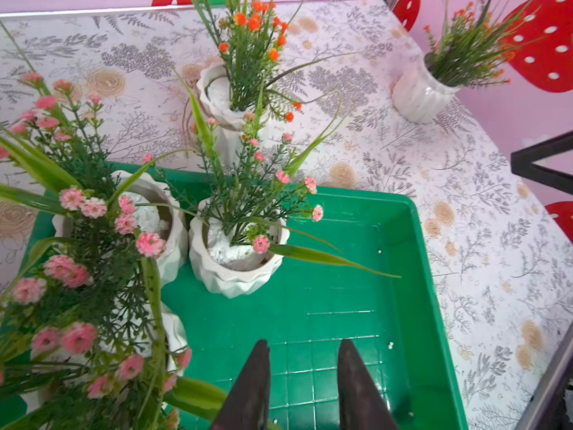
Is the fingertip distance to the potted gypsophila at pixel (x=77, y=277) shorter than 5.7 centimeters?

No

